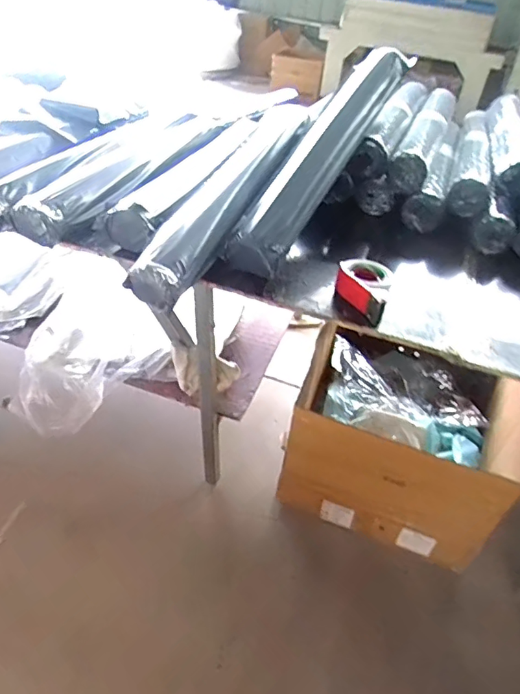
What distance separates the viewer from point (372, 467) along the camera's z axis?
1343mm

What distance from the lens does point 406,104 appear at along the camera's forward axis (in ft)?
5.654

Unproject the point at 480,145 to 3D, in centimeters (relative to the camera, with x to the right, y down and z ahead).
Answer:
(75.4, -68.9, 166.4)

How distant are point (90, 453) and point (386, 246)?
1.186 m

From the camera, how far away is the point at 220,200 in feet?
3.638

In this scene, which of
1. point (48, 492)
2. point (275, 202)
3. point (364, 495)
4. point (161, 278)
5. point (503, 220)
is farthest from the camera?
point (48, 492)

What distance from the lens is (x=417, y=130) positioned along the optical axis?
1.503 metres

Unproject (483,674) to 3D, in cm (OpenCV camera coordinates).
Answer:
(67.1, 98.5, 146.0)

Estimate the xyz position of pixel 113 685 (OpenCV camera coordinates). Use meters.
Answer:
(-0.452, 1.042, 1.498)

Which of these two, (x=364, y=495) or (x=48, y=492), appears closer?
(x=364, y=495)

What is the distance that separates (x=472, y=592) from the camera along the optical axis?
58.56 inches

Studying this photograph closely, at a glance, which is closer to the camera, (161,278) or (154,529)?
(161,278)

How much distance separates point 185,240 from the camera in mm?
972

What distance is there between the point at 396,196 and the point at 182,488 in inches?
46.07

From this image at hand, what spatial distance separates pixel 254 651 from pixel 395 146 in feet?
5.372

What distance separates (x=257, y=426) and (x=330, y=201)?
84.8cm

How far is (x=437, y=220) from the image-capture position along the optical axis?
1.354m

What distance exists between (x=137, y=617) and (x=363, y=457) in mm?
936

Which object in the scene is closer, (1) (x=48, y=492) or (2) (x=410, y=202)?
(2) (x=410, y=202)

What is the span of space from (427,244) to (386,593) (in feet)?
3.632

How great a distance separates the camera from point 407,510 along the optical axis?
140.8cm

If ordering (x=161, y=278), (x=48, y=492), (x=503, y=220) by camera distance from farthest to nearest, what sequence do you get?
(x=48, y=492)
(x=503, y=220)
(x=161, y=278)

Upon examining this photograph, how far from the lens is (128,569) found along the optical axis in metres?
1.628
